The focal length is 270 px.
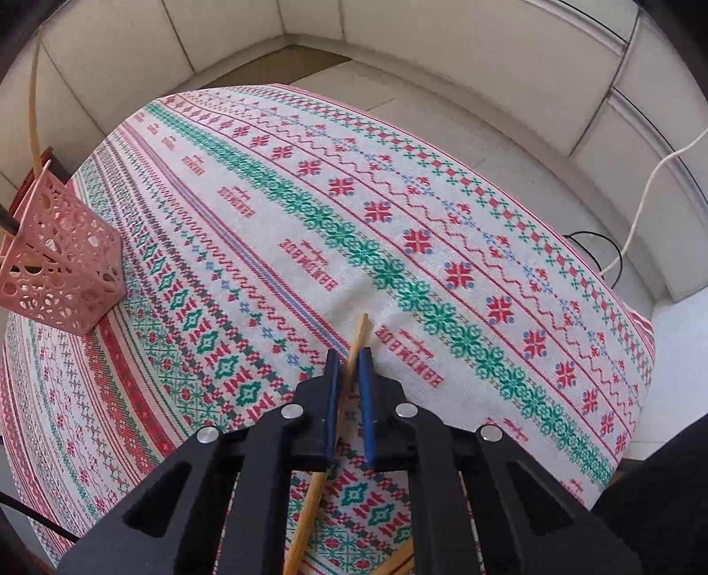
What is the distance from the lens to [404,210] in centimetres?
14.7

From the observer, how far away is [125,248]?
0.524ft

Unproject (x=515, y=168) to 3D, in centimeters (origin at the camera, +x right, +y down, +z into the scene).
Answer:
(36.6, -27.2, 47.2)

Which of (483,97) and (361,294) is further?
(483,97)

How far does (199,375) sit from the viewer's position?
0.124 m

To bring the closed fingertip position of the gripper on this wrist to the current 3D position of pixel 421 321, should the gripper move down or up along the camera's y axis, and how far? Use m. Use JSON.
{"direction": "up", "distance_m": 0.023}

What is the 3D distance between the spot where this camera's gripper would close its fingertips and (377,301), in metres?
0.034

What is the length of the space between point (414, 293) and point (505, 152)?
1.911ft

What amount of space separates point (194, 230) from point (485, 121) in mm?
704

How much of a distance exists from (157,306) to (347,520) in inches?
6.36

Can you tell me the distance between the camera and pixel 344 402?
0.118 m

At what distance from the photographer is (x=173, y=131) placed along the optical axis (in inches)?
8.10

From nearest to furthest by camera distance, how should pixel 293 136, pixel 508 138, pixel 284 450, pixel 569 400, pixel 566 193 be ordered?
pixel 284 450, pixel 569 400, pixel 293 136, pixel 566 193, pixel 508 138

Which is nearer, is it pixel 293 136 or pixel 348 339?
pixel 348 339

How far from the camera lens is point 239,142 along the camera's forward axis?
0.182 meters

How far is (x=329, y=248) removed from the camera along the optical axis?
143 mm

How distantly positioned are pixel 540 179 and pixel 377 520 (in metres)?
0.662

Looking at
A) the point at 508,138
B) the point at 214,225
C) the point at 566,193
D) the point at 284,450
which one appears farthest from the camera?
the point at 508,138

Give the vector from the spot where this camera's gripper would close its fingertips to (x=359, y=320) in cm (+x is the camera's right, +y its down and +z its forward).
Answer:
(0.4, -2.3, -0.2)

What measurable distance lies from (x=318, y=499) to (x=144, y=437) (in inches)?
4.38

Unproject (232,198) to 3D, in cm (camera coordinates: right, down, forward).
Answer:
(-7.7, -6.2, 16.1)

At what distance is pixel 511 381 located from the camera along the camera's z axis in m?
0.113

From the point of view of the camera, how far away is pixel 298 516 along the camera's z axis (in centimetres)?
9.8

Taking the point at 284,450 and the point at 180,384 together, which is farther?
the point at 180,384

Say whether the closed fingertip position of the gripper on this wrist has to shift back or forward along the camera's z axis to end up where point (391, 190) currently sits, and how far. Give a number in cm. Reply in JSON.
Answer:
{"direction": "forward", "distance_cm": 2.3}

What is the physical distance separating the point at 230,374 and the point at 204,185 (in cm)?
13.6

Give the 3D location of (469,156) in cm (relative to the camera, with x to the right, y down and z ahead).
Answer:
(25.8, -29.1, 48.8)
